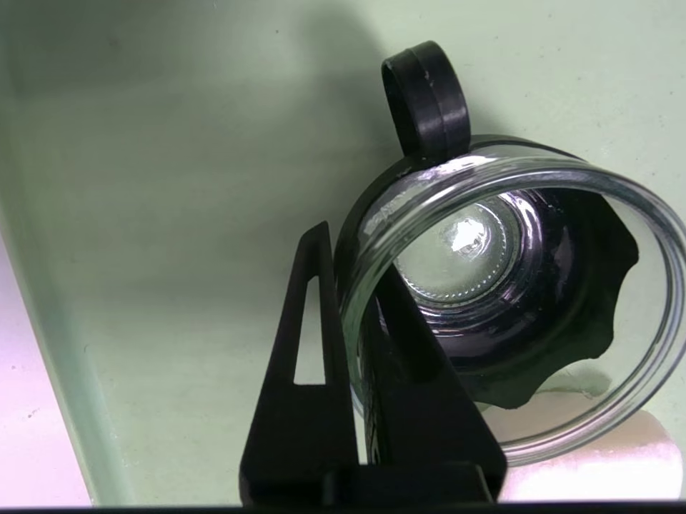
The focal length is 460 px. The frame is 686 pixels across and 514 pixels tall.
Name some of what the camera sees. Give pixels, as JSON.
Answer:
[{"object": "glass cup", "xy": [518, 300]}]

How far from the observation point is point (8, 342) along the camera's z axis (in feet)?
0.48

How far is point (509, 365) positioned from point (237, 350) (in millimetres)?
93

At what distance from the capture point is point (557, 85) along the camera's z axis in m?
0.14

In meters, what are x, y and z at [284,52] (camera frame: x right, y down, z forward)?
(-0.017, -0.057, 0.127)

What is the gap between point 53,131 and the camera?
127 mm

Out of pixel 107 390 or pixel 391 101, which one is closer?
pixel 391 101

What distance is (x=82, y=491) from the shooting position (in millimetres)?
170

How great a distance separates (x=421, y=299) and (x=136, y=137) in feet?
0.35

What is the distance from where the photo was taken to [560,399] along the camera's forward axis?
0.572 feet

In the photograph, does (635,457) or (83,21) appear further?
(635,457)

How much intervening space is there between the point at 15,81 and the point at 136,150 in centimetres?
3.8

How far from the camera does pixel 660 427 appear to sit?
158 millimetres

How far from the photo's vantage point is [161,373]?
155 mm

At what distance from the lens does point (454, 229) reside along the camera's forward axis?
15.9cm

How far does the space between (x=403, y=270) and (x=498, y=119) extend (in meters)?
0.06

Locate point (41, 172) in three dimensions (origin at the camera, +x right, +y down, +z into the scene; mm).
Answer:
(-91, -26, 131)
